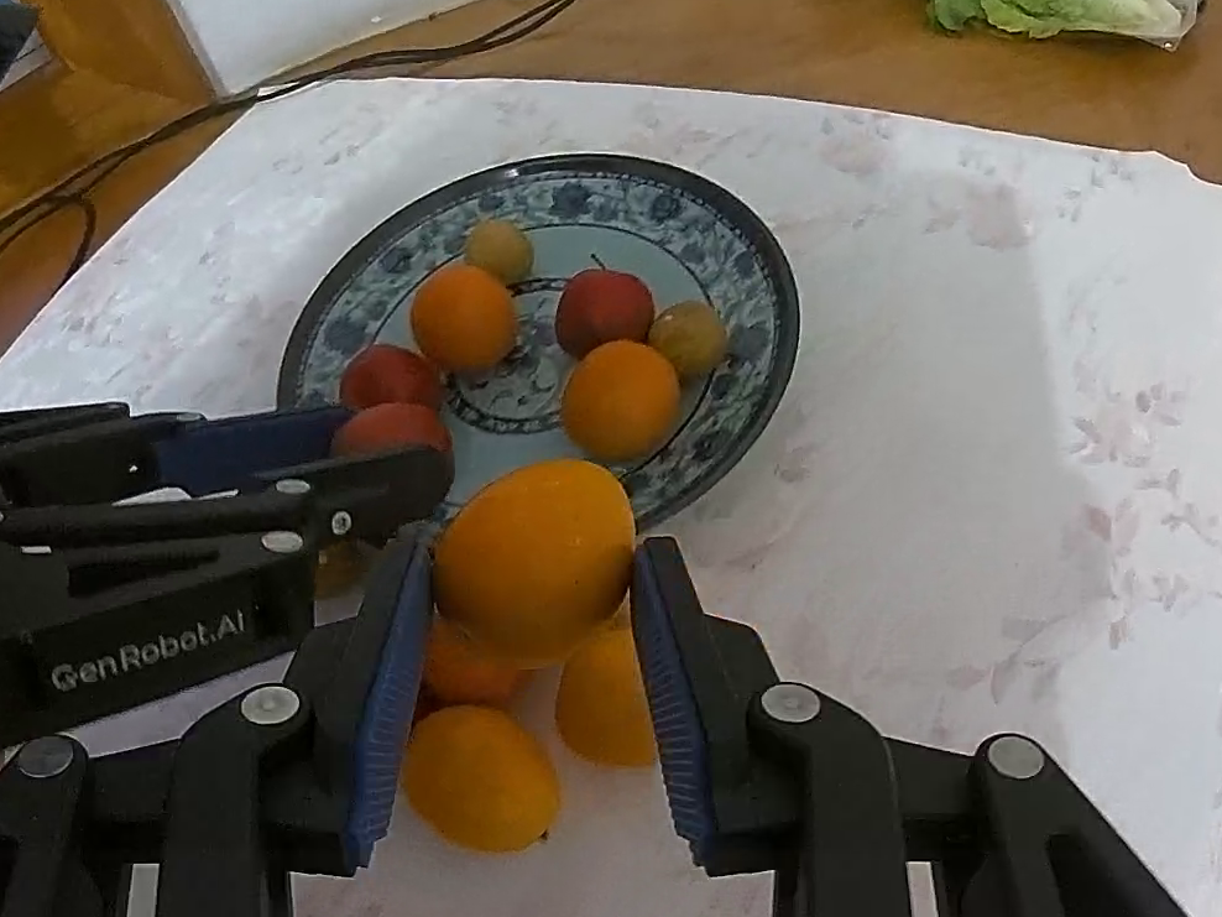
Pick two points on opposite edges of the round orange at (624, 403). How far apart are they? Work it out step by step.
Actual size ≈ 3.1 cm
Endpoints: (576, 366), (664, 435)
Size in pixels = √((664 - 576)² + (435 - 366)²) = 112 px
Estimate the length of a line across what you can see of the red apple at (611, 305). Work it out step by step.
Actual size ≈ 3.0 cm
Endpoints: (555, 322), (650, 295)
Size in pixels = √((650 - 555)² + (322 - 295)²) = 99 px
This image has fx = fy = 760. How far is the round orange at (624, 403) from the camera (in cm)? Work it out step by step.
Distance from the camera = focal length × actual size / size in pixels = 760 × 3.1 / 112 = 21.0 cm
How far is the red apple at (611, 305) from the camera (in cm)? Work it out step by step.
Distance from the camera = focal length × actual size / size in pixels = 760 × 3.0 / 99 = 23.0 cm
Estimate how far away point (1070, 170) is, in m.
0.253
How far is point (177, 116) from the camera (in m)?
0.497
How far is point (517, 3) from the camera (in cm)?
47.6
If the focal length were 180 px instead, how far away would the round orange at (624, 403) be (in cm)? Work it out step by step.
Distance from the camera = focal length × actual size / size in pixels = 180 × 3.1 / 112 = 5.0 cm
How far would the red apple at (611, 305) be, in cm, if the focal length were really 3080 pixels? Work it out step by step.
Distance from the camera = focal length × actual size / size in pixels = 3080 × 3.0 / 99 = 93.3 cm
